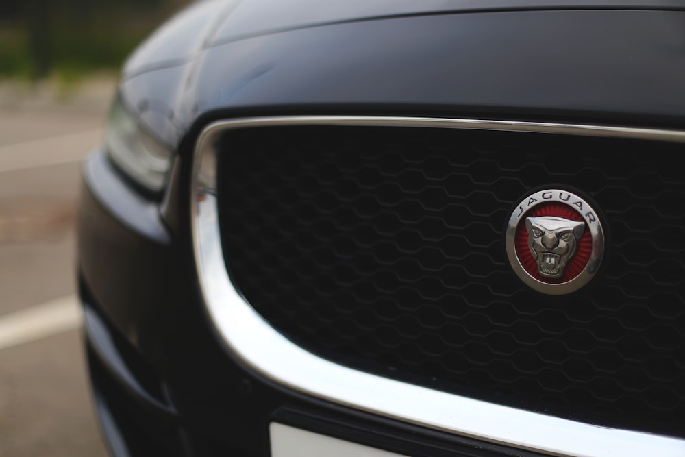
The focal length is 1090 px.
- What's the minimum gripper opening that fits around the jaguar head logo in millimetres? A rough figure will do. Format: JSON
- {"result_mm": 50}
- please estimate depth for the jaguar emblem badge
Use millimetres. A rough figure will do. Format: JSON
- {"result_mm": 886}
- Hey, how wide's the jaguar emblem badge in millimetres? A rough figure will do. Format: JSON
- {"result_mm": 86}
